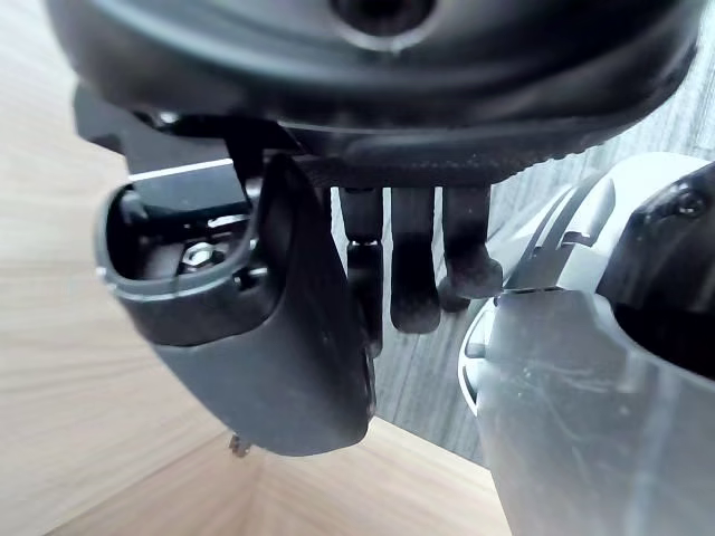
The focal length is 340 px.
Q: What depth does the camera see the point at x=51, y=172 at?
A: About 10.4 in.
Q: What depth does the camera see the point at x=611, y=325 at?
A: About 5.3 in.
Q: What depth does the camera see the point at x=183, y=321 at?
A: About 1.9 in.
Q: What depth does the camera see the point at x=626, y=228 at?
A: About 4.4 in.
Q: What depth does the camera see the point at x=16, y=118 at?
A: About 9.3 in.
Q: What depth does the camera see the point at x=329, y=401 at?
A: About 2.9 in.
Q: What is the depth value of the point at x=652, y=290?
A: About 5.1 in.
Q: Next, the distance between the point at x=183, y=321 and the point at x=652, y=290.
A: About 6.2 in.
